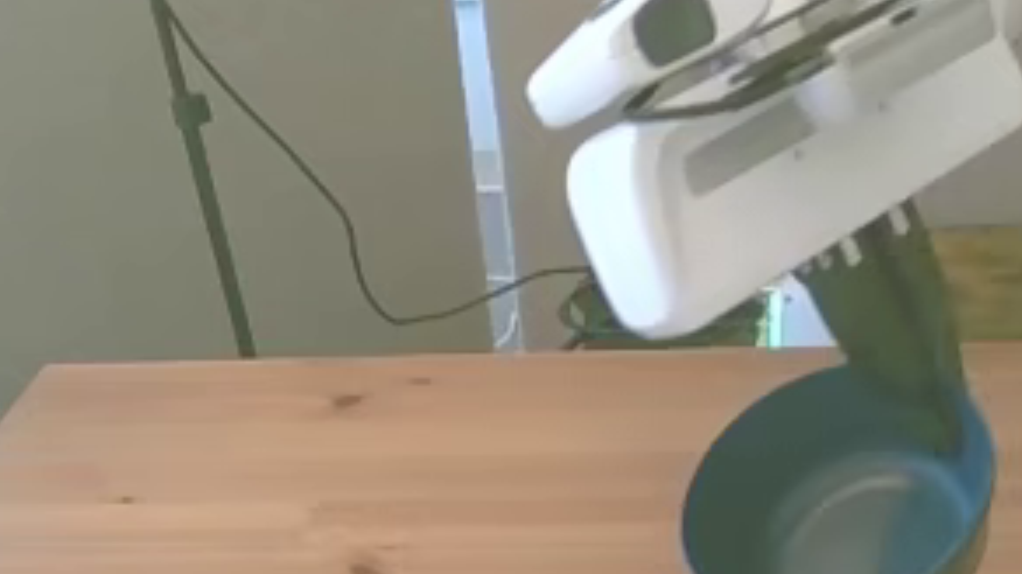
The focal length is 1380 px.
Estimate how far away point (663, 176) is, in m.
0.47
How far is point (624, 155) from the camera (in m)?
0.46
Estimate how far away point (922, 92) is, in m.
0.53
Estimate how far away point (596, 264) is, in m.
0.49
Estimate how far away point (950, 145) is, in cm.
53.5
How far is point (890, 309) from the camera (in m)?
0.53
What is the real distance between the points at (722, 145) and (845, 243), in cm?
6.4
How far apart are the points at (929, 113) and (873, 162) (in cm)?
3.5
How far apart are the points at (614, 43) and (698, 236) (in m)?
0.07
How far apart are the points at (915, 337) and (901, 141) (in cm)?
7.5
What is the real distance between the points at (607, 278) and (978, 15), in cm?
19.0
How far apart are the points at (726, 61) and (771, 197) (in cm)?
5.1
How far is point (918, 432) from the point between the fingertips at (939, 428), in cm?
1.0
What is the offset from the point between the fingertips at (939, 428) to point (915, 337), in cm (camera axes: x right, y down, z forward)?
-1.2, -3.5, -1.4
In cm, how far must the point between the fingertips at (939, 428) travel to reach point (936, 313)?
4.7
